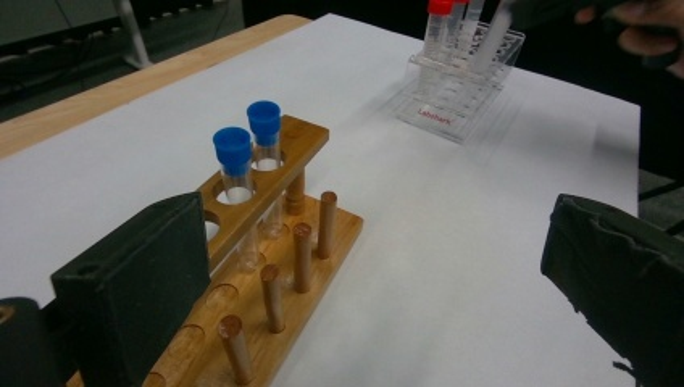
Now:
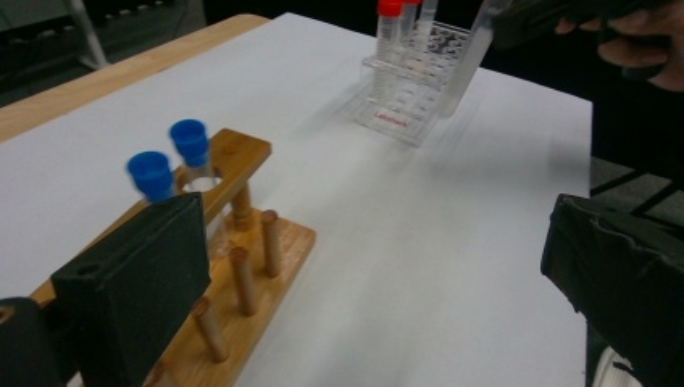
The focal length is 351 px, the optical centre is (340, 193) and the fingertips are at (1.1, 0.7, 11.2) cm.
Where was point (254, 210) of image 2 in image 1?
[305, 195]
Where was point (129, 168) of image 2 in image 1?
[213, 141]
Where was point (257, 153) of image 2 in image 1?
[317, 139]
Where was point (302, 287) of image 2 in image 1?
[350, 271]
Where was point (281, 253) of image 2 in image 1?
[333, 237]
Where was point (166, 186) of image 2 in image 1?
[245, 160]
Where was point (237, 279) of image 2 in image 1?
[298, 255]
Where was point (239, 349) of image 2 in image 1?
[294, 322]
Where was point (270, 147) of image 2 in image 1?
[328, 134]
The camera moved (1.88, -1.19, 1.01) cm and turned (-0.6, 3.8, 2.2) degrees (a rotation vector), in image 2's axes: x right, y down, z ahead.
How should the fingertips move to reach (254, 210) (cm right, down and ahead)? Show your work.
In image 1: (305, 195)
Lens distortion: small
Corrected for the turn = (305, 195) rotated by (0.6, -3.8, -2.2) degrees = (281, 193)
Shift in x = 281 - 254 = 27 px
Pixels from centre = 281 - 340 = -59 px
Depth = (focal length × move right - pixels from centre × move ahead) / shift = (351 × 1.88 - (-59) × 1.01) / 27 = (659.88 - (-59.59)) / 27 = 719.47 / 27 = 26.6 cm
Right of the camera = (x - centre x) × depth / focal length = (254 - 340) × 26.6 / 351 = -6.5 cm
Down from the camera = (y - centre y) × depth / focal length = (210 - 193) × 26.6 / 351 = 1.3 cm
Offset = (right, down, depth) - fingertips = (-6.5, 1.3, 26.6) - (1.1, 0.7, 11.2) = (-7.6, 0.6, 15.4) cm
Between the fingers? no
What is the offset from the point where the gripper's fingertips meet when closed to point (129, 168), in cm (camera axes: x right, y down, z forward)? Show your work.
In image 1: (213, 141)
Lens distortion: small
Corrected for the turn = (213, 141) rotated by (0.6, -3.8, -2.2) degrees = (184, 141)
Shift in x = 184 - 129 = 55 px
Pixels from centre = 184 - 340 = -156 px
Depth = (focal length × move right - pixels from centre × move ahead) / shift = (351 × 1.88 - (-156) × 1.01) / 55 = (659.88 - (-157.56)) / 55 = 817.44 / 55 = 14.9 cm
Right of the camera = (x - centre x) × depth / focal length = (129 - 340) × 14.9 / 351 = -9.0 cm
Down from the camera = (y - centre y) × depth / focal length = (168 - 193) × 14.9 / 351 = -1.1 cm
Offset = (right, down, depth) - fingertips = (-9.0, -1.1, 14.9) - (1.1, 0.7, 11.2) = (-10.1, -1.8, 3.7) cm
Between the fingers? no
